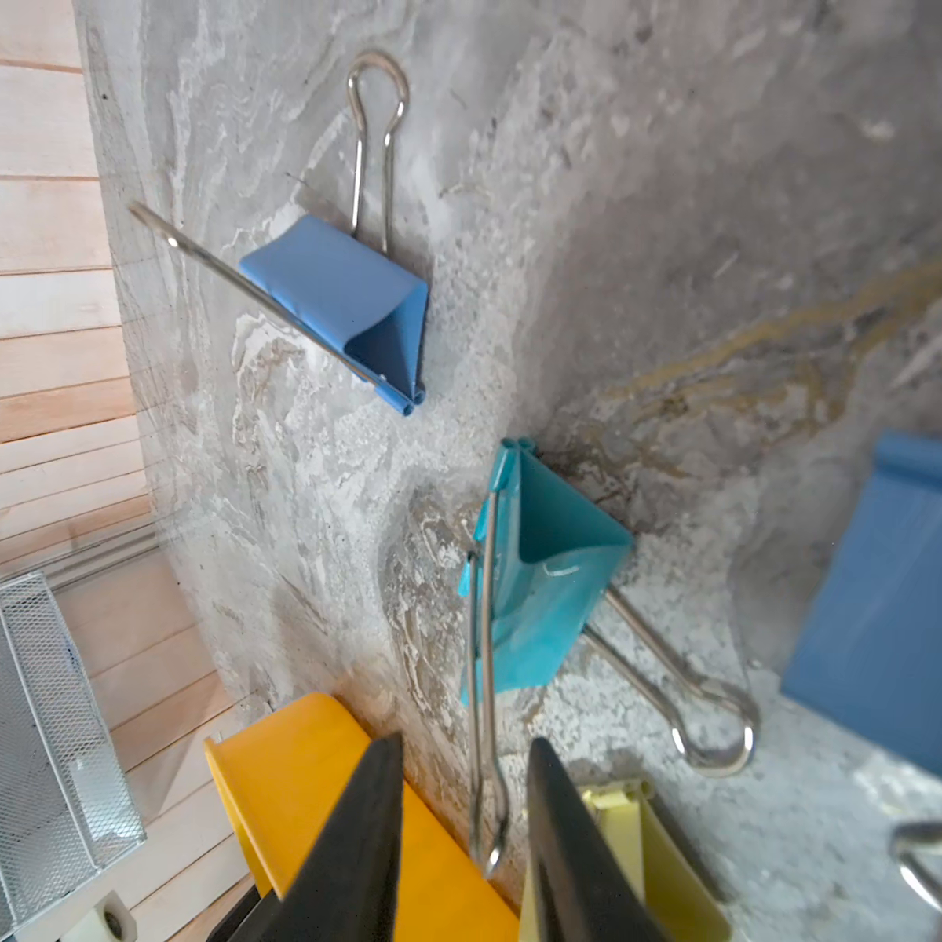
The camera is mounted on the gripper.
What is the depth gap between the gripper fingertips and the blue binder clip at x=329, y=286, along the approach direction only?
About 7 centimeters.
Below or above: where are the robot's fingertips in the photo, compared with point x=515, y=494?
In the photo, the robot's fingertips are below point x=515, y=494.
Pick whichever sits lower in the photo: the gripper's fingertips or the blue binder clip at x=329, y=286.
In the photo, the gripper's fingertips appear lower than the blue binder clip at x=329, y=286.
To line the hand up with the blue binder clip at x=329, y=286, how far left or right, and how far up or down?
Move 3 centimeters left and 7 centimeters up to align with the blue binder clip at x=329, y=286.
